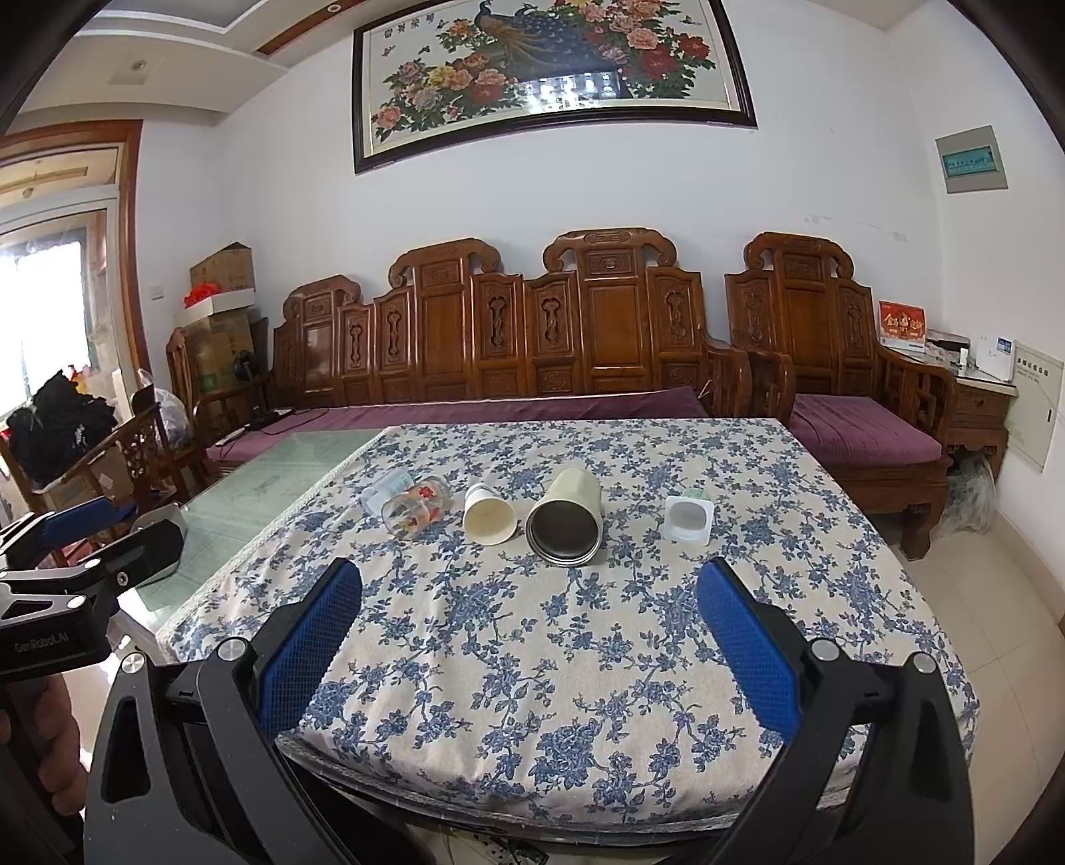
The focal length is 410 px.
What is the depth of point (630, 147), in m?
1.295
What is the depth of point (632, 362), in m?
1.501
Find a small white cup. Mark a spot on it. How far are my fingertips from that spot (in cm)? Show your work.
Where the fingertips would meet: pixel (533, 561), depth ≈ 12.9 cm
Small white cup: pixel (490, 521), depth ≈ 53.5 cm
Ahead = object depth - fingertip depth = 53.5 - 12.9 = 40.6 cm
Right of the fingertips ≈ -5.3 cm
Down from the fingertips ≈ 5.9 cm
Distance = √(ahead² + right² + down²) = √(40.6² + (-5.3)² + 5.9²) = 41.4 cm
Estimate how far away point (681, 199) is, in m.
1.335
